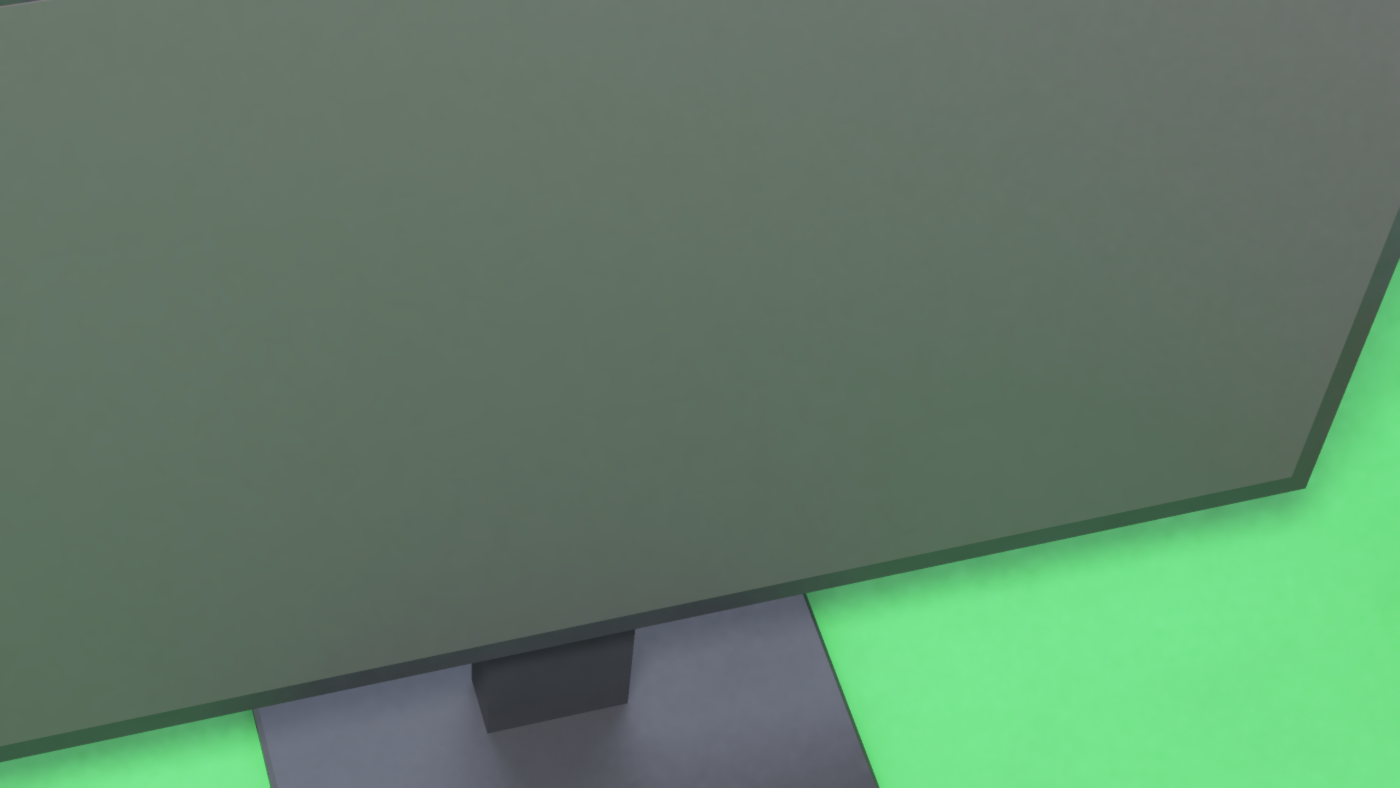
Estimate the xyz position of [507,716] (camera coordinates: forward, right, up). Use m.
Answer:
(1.068, -0.072, -0.121)

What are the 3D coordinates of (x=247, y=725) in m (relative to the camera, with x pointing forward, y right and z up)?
(1.079, -0.171, -0.125)

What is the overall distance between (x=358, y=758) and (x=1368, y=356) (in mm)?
475

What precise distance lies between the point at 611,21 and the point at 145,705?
33.0 centimetres

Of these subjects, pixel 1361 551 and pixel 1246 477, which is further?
pixel 1361 551

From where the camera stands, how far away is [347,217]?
2.650 feet

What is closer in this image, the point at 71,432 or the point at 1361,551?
the point at 71,432

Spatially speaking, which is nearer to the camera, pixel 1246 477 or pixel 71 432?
pixel 71 432

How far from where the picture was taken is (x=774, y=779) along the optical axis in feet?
3.511

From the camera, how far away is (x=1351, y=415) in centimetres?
121.2

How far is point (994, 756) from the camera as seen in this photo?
109.5cm

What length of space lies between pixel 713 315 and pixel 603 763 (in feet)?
0.797

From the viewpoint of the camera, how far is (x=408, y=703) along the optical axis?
3.540ft

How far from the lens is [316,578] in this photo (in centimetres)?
94.3

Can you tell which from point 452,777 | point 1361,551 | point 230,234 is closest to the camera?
point 230,234

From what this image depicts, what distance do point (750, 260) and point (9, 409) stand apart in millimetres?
226

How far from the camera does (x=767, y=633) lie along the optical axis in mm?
1110

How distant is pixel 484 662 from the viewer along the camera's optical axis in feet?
3.432

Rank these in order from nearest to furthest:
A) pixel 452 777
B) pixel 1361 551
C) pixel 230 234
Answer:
pixel 230 234 < pixel 452 777 < pixel 1361 551

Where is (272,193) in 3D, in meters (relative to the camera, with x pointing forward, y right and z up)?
(0.791, -0.119, 0.056)

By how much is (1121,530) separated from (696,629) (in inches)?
7.33

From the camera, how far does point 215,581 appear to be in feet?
3.044

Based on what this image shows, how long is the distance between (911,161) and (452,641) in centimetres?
25.6
